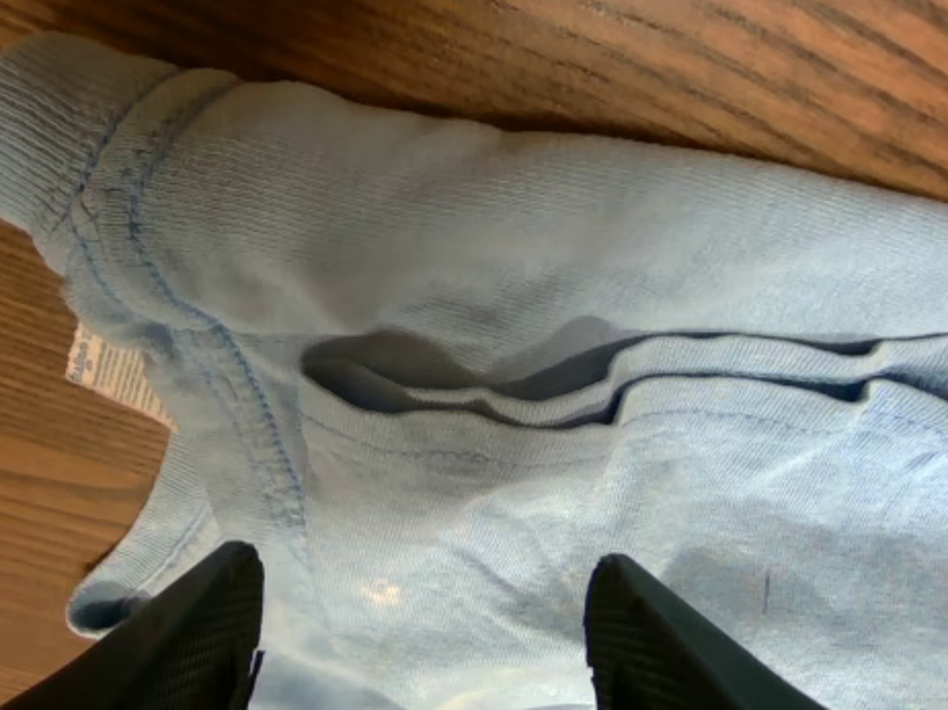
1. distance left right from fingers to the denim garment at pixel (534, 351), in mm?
Right: 21 mm
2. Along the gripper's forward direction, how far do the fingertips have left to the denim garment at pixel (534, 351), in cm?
4.2 cm
